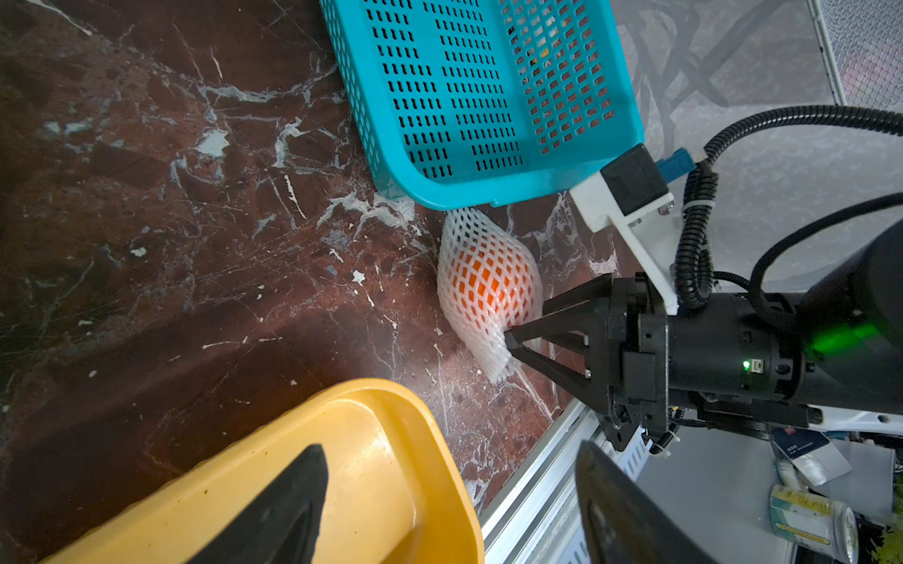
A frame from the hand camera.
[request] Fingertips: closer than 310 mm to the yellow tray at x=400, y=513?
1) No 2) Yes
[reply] 2
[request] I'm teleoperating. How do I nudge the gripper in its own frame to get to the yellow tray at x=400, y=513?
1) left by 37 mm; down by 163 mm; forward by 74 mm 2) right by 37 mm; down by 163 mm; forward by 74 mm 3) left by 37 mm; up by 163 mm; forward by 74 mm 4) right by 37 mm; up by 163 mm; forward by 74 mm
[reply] 1
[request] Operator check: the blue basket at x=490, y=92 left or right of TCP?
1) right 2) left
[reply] 1
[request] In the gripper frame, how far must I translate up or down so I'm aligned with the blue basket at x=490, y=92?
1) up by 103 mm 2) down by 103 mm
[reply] 1
